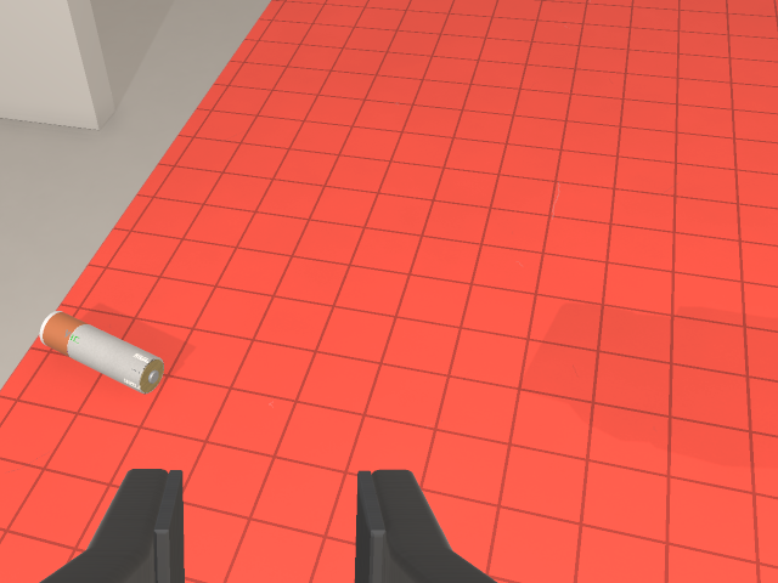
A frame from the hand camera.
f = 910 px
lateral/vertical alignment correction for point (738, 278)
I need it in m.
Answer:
right by 0.182 m / up by 0.004 m
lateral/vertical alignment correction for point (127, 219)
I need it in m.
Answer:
left by 0.065 m / up by 0.018 m
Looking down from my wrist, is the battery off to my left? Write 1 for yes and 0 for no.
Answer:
1
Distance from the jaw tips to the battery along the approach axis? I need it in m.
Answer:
0.169 m
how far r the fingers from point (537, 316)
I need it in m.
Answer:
0.211 m
